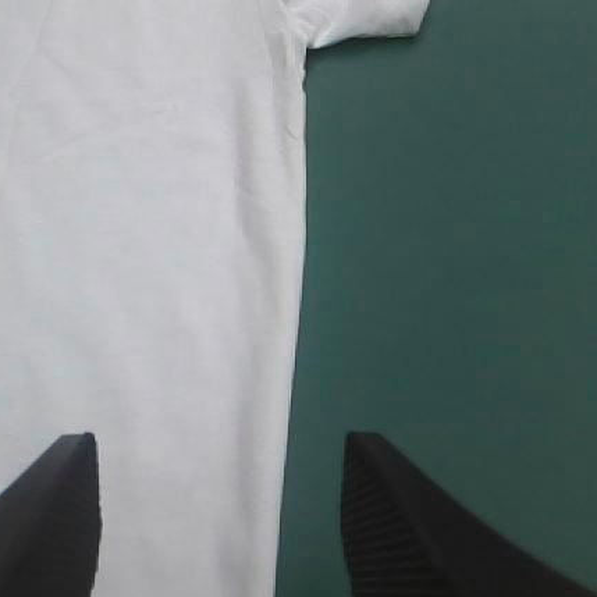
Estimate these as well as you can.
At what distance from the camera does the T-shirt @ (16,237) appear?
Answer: 13 inches
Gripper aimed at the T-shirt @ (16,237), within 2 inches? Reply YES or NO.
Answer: NO
